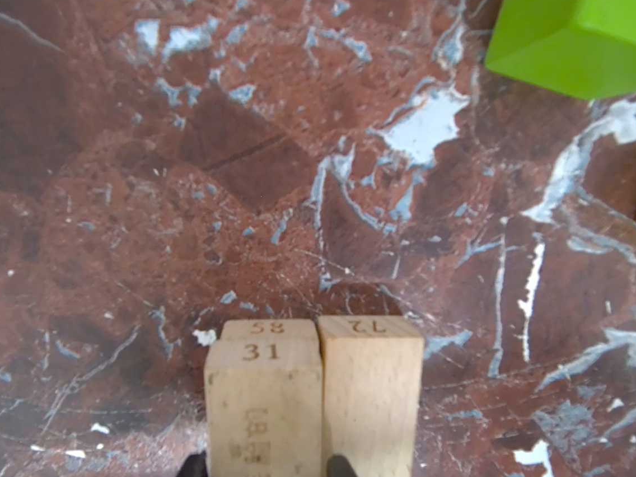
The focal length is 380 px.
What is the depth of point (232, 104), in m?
0.094
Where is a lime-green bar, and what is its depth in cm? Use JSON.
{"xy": [627, 5], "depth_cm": 6.5}
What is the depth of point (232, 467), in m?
0.083
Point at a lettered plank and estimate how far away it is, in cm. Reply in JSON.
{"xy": [265, 376], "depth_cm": 7.9}
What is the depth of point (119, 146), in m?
0.096
